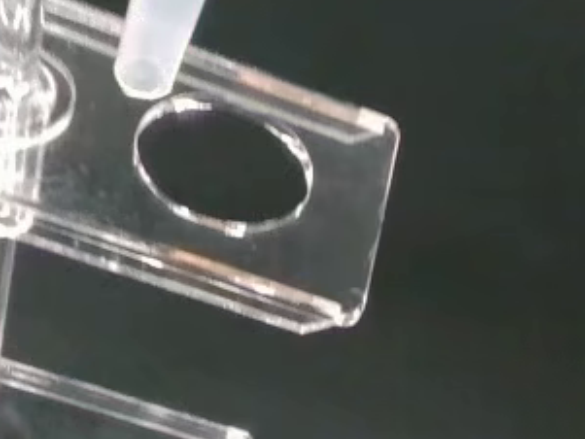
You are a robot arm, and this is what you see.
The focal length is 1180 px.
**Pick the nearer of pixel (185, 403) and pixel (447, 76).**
pixel (185, 403)

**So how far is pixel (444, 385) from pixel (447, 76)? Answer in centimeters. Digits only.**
21.6

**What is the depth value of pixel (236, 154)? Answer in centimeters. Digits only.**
58.0

